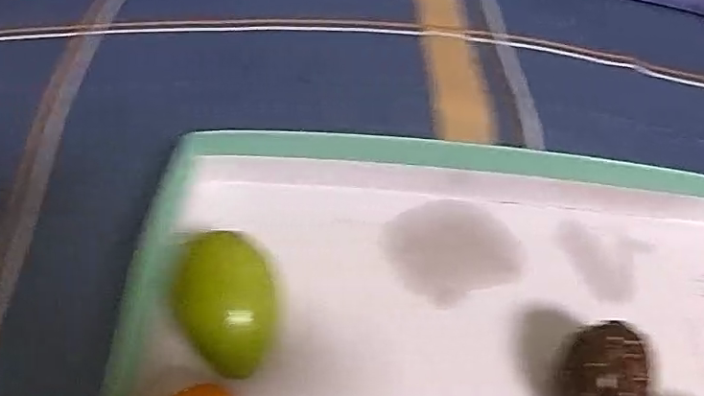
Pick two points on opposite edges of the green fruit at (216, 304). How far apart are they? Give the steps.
True size: about 3.7 cm
Opposite edges: (171, 304), (276, 304)
Size in the image = 276 - 171 = 105 px
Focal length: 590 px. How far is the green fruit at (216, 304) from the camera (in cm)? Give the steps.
Depth = focal length * true size / size in the image = 590 * 3.7 / 105 = 20.8 cm
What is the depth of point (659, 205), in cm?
23.3
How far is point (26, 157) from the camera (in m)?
0.28
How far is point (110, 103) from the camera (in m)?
0.29
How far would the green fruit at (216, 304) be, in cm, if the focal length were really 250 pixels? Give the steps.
Depth = focal length * true size / size in the image = 250 * 3.7 / 105 = 8.8 cm
